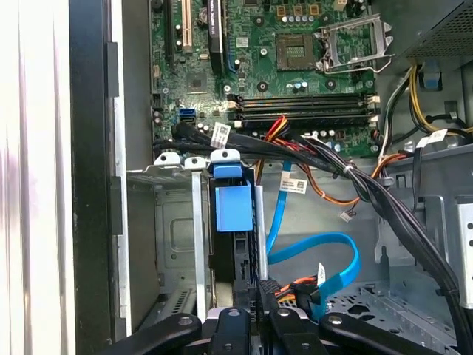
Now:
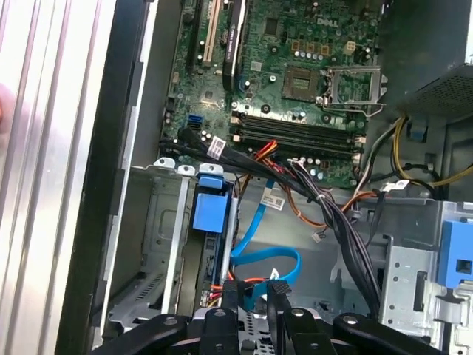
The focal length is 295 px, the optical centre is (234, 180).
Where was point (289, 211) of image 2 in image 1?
[311, 193]
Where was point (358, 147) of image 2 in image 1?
[372, 108]
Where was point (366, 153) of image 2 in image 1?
[382, 113]
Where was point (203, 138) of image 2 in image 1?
[201, 131]
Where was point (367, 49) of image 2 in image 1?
[360, 0]
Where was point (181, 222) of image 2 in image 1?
[201, 226]
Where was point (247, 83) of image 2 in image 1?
[237, 61]
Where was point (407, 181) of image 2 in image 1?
[444, 131]
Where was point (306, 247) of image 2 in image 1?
[337, 229]
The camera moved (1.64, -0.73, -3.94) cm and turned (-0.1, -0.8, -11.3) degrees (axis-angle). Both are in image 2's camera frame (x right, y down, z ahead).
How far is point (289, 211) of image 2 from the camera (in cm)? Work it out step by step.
Same point in image 1: (311, 193)
Lens distortion: small
Without the rotation = (311, 193) rotated by (0.1, 0.8, 11.3) degrees = (311, 208)
Shift in x = 311 - 289 = 22 px
Pixels from centre = 311 - 234 = 77 px
Depth = (focal length * move right - pixels from centre * move ahead) / shift = (295 * 1.64 - 77 * (-3.94)) / 22 = (483.8 - (-303.38)) / 22 = 787.18 / 22 = 35.8 cm
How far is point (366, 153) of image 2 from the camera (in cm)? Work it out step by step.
Same point in image 1: (382, 113)
Lens distortion: small
Without the rotation = (382, 113) rotated by (0.1, 0.8, 11.3) degrees = (398, 143)
Shift in x = 398 - 366 = 32 px
Pixels from centre = 398 - 234 = 164 px
Depth = (focal length * move right - pixels from centre * move ahead) / shift = (295 * 1.64 - 164 * (-3.94)) / 32 = (483.8 - (-646.16)) / 32 = 1129.96 / 32 = 35.3 cm
